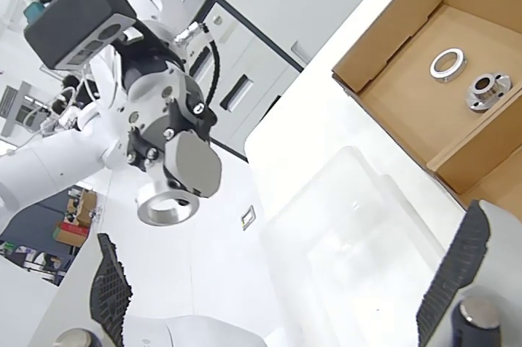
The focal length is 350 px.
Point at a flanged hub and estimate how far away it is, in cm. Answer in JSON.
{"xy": [487, 90], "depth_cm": 42.6}
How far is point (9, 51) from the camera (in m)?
5.06
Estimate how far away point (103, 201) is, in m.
5.08
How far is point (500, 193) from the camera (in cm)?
38.4
